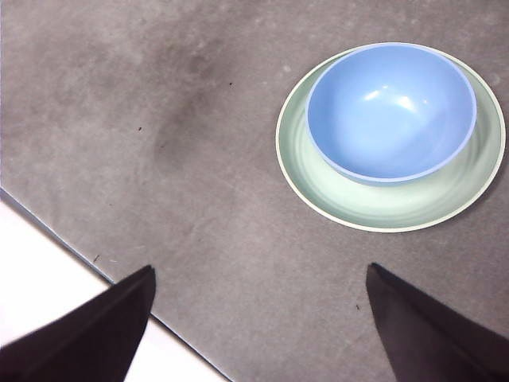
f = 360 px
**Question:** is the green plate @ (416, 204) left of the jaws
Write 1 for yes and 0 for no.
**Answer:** 0

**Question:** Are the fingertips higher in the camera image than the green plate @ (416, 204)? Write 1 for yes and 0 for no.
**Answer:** 0.

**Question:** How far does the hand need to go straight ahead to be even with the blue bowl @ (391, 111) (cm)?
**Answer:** 26.5 centimetres.

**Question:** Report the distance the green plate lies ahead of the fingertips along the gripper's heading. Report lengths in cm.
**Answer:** 18.9 centimetres.

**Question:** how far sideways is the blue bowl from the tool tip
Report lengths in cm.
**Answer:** Right 13.2 centimetres.

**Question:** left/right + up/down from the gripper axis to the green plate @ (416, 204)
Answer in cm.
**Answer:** Right 13.7 centimetres, then down 5.6 centimetres.

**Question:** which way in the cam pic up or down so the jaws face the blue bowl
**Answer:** Up.

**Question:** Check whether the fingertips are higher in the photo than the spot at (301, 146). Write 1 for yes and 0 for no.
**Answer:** 0.

